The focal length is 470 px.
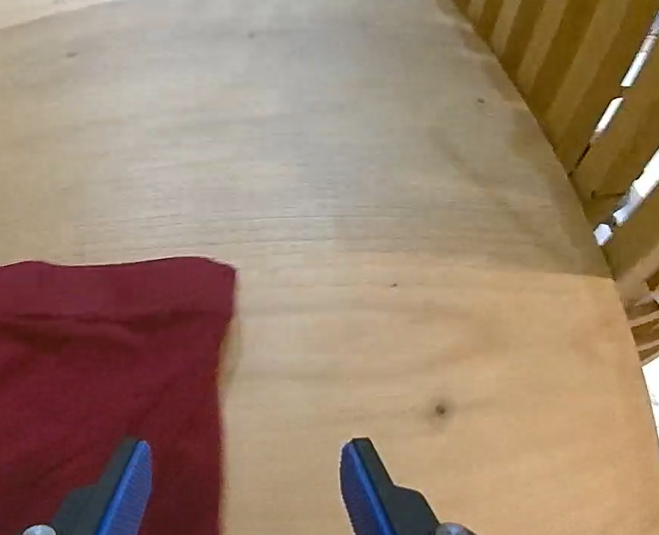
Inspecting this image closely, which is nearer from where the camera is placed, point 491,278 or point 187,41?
point 491,278

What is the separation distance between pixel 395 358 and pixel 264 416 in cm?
5.5

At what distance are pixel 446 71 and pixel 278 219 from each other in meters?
0.170

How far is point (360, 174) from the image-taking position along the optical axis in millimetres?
223

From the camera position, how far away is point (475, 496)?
0.151 meters

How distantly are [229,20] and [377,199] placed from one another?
18.5 centimetres

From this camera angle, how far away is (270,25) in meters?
0.293

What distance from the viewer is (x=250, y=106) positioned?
24.1cm

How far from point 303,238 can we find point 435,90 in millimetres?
143

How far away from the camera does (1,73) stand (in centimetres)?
25.6

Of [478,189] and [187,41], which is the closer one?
[478,189]

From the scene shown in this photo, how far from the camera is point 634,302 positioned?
210mm

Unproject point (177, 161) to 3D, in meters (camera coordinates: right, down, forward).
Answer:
(-0.073, -0.053, 0.216)

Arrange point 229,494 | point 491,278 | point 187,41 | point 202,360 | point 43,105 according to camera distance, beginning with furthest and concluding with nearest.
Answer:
1. point 187,41
2. point 43,105
3. point 491,278
4. point 202,360
5. point 229,494

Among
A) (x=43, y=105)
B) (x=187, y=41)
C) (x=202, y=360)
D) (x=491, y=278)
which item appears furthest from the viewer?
(x=187, y=41)

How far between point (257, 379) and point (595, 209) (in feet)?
0.704

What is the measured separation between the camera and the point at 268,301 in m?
0.182

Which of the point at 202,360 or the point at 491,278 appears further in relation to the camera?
the point at 491,278

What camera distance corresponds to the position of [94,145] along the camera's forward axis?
219 mm

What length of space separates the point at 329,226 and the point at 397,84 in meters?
0.122

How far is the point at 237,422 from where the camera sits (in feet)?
0.514

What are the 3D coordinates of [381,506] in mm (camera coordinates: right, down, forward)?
(12, 47, 85)

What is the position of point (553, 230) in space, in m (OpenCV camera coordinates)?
(0.117, -0.022, 0.222)
